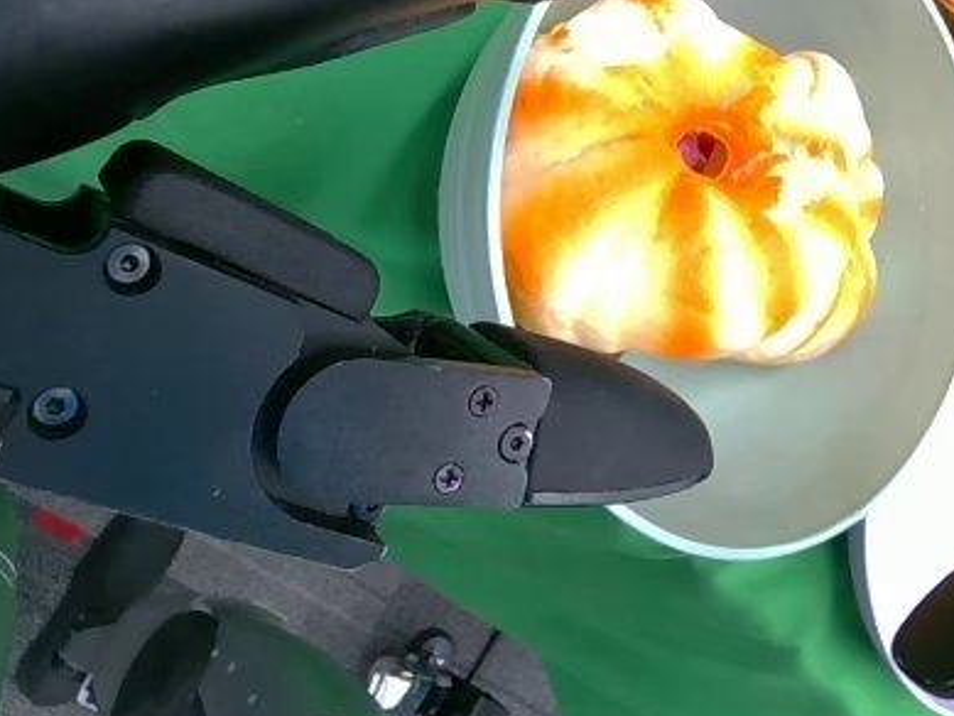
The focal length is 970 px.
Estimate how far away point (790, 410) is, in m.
0.339
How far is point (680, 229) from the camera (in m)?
0.241
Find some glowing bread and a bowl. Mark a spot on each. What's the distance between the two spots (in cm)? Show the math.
Glowing bread: at (746, 236), depth ≈ 24.2 cm
Bowl: at (812, 437), depth ≈ 33.0 cm
Offset across the image ≈ 8.0 cm
Depth offset = 33.0 - 24.2 = 8.8 cm
Total distance = sqrt(offset across the image^2 + depth offset^2) = sqrt(8.0^2 + 8.8^2) = 11.9 cm
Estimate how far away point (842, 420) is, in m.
0.333
